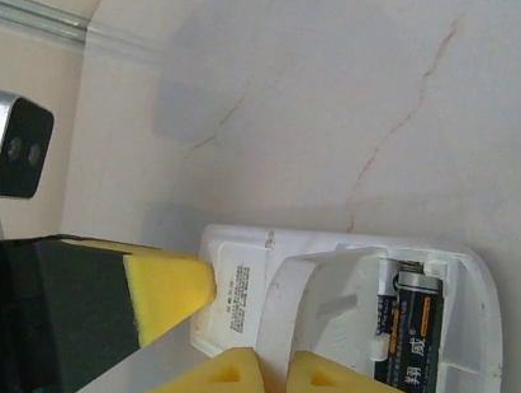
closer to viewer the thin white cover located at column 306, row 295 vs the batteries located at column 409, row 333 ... the thin white cover
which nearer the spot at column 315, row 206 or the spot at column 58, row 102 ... the spot at column 315, row 206
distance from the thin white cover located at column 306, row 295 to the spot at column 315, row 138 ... 104 millimeters
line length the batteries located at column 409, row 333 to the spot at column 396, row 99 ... 72 millimeters
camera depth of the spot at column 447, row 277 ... 115 millimeters
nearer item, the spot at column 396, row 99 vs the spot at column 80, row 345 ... the spot at column 396, row 99
